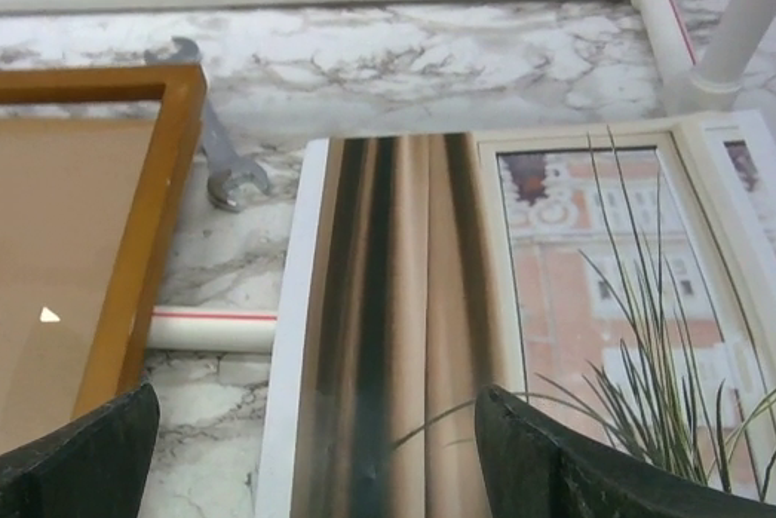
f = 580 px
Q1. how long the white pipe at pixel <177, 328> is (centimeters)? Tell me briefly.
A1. Maybe 7.0 cm.

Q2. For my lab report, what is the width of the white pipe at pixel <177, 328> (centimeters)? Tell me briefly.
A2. Just about 2.3 cm.

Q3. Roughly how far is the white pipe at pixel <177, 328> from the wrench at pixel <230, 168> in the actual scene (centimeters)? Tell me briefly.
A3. It comes to 15.2 cm.

